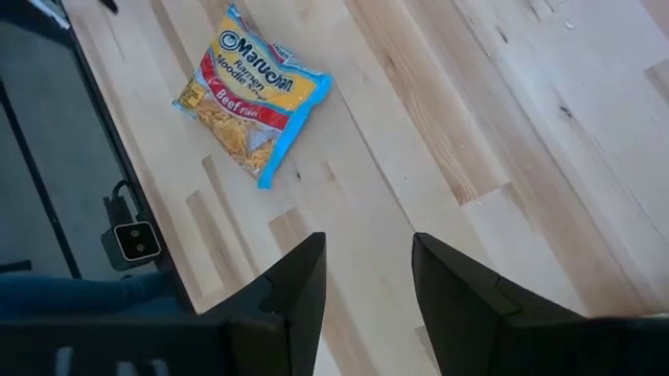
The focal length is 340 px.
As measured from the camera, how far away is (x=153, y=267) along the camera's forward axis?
399 millimetres

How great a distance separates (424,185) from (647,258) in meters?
0.166

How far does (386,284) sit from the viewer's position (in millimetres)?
312

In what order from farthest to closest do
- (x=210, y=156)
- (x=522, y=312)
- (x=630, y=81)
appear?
(x=210, y=156), (x=630, y=81), (x=522, y=312)

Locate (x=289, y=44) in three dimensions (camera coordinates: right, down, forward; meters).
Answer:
(-0.051, -0.146, 0.336)

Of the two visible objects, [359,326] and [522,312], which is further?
[359,326]

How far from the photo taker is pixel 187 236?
392 mm

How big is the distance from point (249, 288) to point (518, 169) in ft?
0.850

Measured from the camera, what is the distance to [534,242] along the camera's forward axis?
26.7cm

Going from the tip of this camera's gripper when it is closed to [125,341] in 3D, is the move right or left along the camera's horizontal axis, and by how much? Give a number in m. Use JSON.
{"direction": "left", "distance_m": 0.033}

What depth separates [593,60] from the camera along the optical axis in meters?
0.248

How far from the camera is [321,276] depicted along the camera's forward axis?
92 mm

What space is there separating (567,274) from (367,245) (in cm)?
16.1

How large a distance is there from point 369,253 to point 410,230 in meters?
0.044

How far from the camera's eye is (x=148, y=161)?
0.409m

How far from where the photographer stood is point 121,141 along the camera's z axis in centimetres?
42.4

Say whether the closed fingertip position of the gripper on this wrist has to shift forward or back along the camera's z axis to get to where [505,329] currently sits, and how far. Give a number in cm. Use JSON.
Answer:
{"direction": "back", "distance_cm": 5.3}

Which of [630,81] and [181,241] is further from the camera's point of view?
[181,241]

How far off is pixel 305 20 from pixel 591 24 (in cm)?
23.8

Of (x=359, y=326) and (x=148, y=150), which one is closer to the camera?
(x=359, y=326)

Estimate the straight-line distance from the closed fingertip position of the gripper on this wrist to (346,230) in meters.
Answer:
0.215

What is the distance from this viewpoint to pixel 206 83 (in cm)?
32.9

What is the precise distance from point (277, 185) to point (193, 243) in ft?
0.430

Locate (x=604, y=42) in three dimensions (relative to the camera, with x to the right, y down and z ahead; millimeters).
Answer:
(193, -108, 245)

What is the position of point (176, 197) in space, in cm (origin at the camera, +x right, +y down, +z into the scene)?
(-19.3, 0.9, 39.6)

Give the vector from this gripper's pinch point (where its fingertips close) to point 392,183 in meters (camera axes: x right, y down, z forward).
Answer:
(0.037, -0.025, 0.197)

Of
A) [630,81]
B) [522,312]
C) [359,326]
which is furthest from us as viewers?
[359,326]
